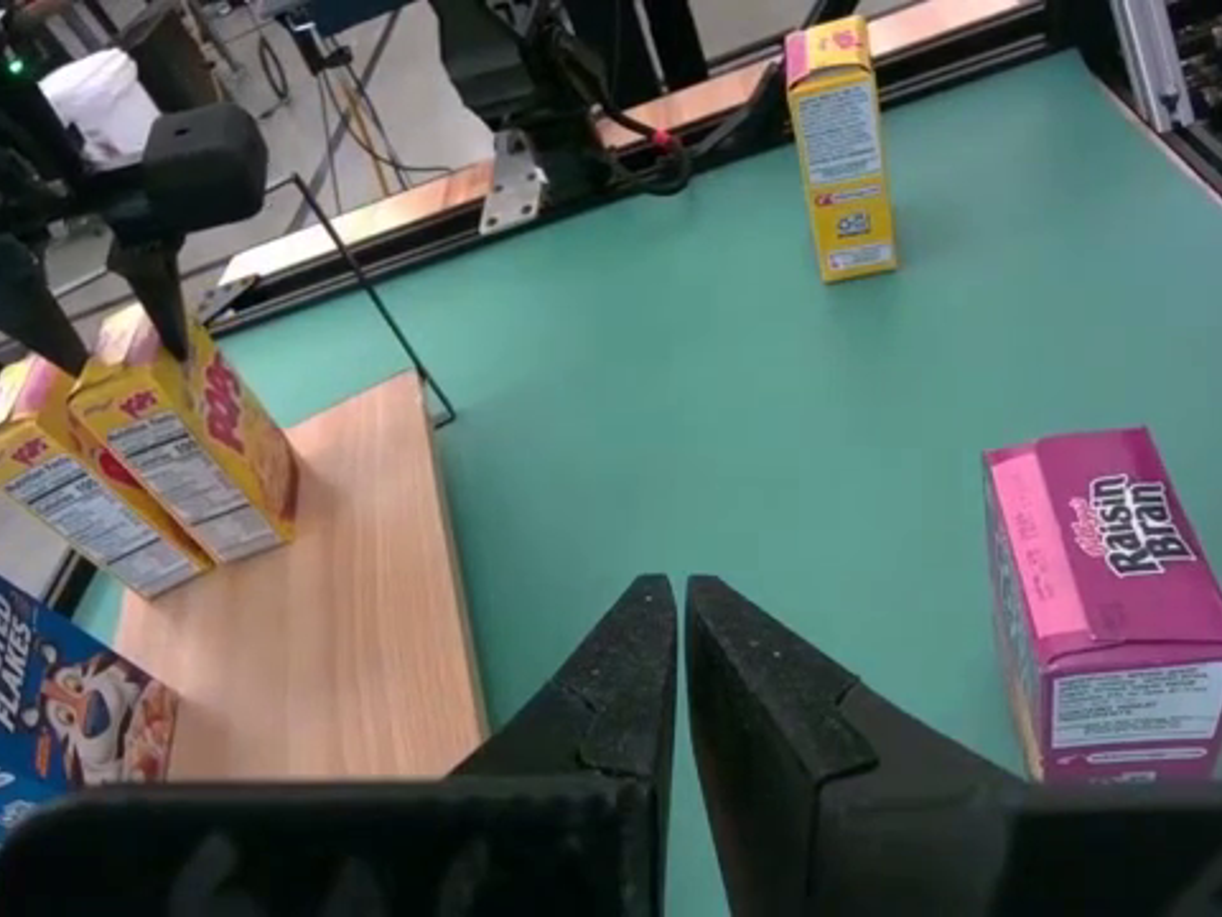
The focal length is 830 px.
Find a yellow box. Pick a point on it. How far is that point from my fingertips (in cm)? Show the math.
Where the fingertips would meet: pixel (680, 611), depth ≈ 11.0 cm
Yellow box: pixel (831, 80), depth ≈ 40.2 cm
Ahead = object depth - fingertip depth = 40.2 - 11.0 = 29.2 cm
Right of the fingertips ≈ 10.1 cm
Down from the fingertips ≈ -20.9 cm
Straight-line distance = √(ahead² + right² + down²) = √(29.2² + 10.1² + (-20.9)²) = 37.3 cm
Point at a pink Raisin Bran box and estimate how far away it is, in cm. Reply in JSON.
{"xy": [1123, 650], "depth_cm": 18.2}
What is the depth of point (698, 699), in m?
0.09
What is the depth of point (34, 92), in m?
0.30
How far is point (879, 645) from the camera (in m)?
0.33
